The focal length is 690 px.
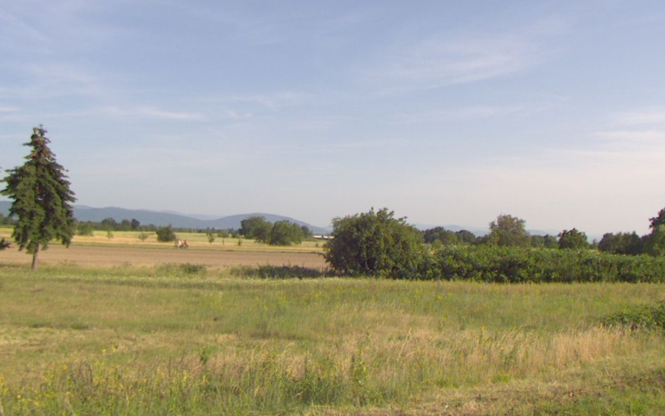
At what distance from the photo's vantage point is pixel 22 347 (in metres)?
14.0

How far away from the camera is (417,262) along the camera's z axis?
40123mm

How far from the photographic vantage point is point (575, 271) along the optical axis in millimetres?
37285

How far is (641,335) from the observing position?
15363 millimetres

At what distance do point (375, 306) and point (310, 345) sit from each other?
264 inches

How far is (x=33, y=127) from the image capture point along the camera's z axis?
4746 cm

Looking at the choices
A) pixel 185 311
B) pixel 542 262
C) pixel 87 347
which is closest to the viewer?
pixel 87 347

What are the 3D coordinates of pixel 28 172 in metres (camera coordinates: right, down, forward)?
(-20.52, -2.33, 46.08)

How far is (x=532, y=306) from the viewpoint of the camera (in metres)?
23.3

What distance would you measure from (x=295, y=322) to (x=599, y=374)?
9.70 m

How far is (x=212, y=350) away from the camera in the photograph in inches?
545

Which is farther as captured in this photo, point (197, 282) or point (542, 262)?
point (542, 262)

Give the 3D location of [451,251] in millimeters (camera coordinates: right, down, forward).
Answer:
(6917, 2482, 40570)

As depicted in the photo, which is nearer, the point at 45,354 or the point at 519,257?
the point at 45,354

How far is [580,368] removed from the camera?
10512 mm

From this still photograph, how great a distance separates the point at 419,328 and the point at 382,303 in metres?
5.85

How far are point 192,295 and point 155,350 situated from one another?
37.4 ft

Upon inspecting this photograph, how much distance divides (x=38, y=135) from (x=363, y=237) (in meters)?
24.1

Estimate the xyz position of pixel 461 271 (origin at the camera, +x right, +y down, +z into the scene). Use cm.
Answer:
(714, 345, 3883)

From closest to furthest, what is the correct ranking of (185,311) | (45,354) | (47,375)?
(47,375) → (45,354) → (185,311)

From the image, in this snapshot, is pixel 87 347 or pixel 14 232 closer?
pixel 87 347

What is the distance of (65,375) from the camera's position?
38.1 ft

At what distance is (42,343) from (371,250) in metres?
26.3
